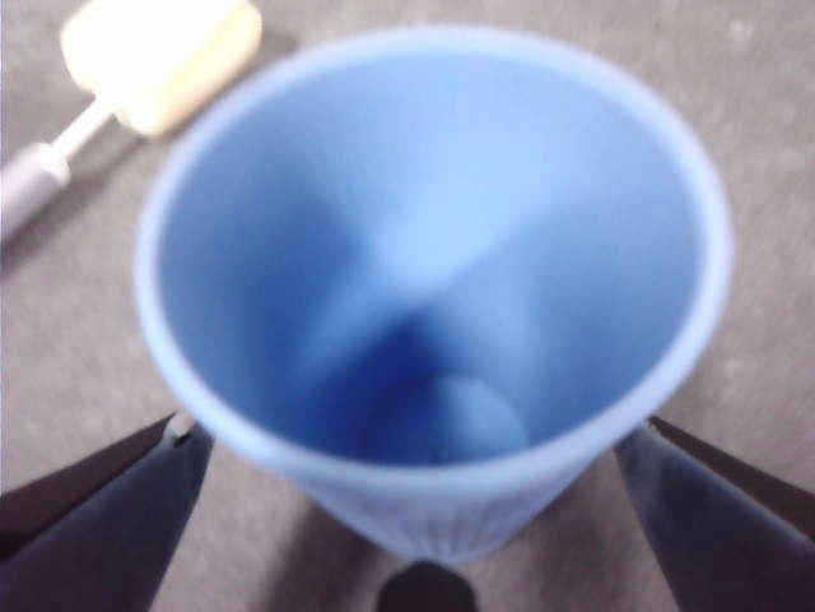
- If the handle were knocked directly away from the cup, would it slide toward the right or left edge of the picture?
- left
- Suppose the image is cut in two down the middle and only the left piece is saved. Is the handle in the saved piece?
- yes
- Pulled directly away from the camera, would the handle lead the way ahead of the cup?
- yes
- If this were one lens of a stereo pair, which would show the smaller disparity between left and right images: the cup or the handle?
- the handle
